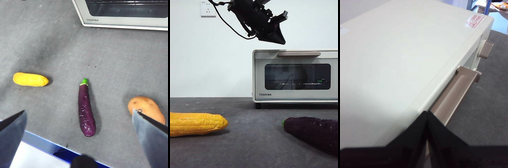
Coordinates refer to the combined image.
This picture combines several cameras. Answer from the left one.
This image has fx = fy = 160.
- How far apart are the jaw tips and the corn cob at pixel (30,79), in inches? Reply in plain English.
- The corn cob at pixel (30,79) is located 16.1 inches from the end effector's fingertips.
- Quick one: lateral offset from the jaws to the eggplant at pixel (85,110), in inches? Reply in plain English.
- With respect to the gripper tips, the lateral displacement of the eggplant at pixel (85,110) is 0.5 inches to the right.
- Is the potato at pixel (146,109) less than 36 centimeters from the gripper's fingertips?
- yes
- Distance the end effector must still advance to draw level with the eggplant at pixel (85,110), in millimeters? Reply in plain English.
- Measured along the approach axis, the fingertips are short of the eggplant at pixel (85,110) by 242 millimeters.
